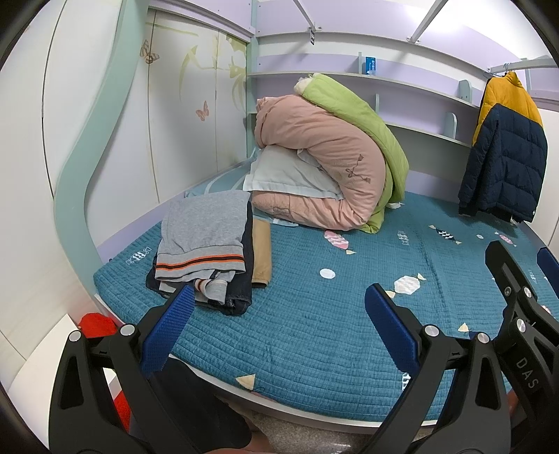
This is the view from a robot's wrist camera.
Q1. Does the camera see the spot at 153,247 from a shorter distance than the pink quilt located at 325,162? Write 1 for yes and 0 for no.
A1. 1

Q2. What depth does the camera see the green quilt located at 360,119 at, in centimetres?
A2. 69.2 centimetres

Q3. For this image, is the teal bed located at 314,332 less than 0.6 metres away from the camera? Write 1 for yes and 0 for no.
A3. 1

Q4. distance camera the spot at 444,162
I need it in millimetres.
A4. 985 millimetres

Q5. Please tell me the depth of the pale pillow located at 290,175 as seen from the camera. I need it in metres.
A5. 0.749 metres

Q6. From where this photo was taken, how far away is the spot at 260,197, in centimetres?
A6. 76.9 centimetres

